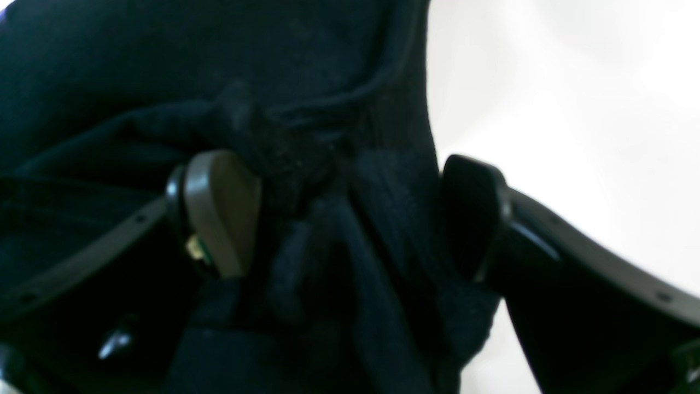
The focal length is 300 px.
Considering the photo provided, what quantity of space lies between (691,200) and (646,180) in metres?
0.020

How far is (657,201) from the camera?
0.118 m

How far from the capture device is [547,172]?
0.389 ft

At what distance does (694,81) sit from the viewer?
0.116 m

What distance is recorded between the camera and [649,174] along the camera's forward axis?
0.118m

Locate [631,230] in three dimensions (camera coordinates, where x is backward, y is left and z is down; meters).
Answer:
(-0.118, -0.112, 0.013)

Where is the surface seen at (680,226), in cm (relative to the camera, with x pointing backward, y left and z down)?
(-11.7, -13.2, 1.2)

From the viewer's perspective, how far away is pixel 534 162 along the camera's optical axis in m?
0.119

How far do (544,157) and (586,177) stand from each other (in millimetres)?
18

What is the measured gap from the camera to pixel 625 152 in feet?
0.387

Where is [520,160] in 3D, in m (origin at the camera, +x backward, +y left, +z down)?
(-0.119, -0.067, -0.015)

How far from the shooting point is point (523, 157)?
119 mm

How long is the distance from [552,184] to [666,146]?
0.159 feet

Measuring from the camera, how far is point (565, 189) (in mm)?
118

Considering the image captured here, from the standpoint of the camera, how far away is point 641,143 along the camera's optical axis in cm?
11.8
